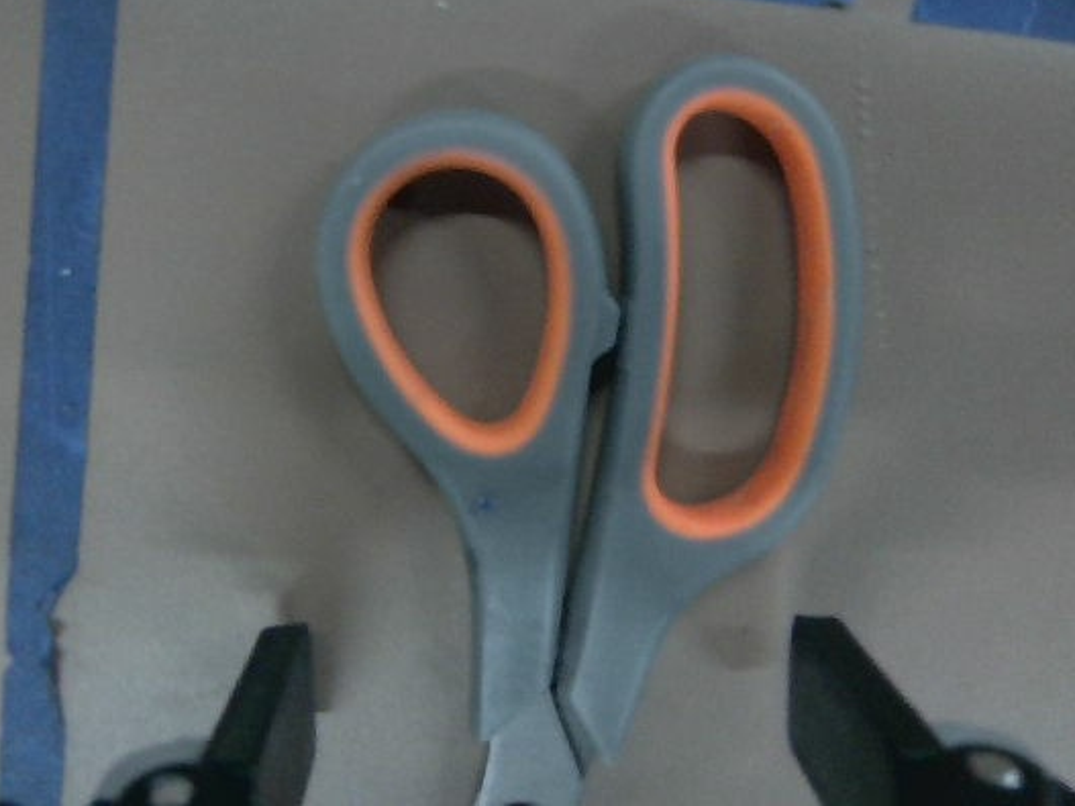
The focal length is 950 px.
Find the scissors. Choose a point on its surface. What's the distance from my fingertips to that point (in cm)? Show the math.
Where the fingertips would meet: at (545, 658), depth ≈ 16.0 cm
Scissors: at (574, 623), depth ≈ 14.2 cm
Ahead = object depth - fingertip depth = 14.2 - 16.0 = -1.8 cm
Right of the fingertips ≈ 0.3 cm
Down from the fingertips ≈ -1.2 cm
Straight-line distance = sqrt(ahead^2 + right^2 + down^2) = sqrt((-1.8)^2 + 0.3^2 + (-1.2)^2) = 2.2 cm
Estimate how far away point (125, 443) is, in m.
0.142
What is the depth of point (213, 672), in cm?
14.8
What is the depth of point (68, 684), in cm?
14.6
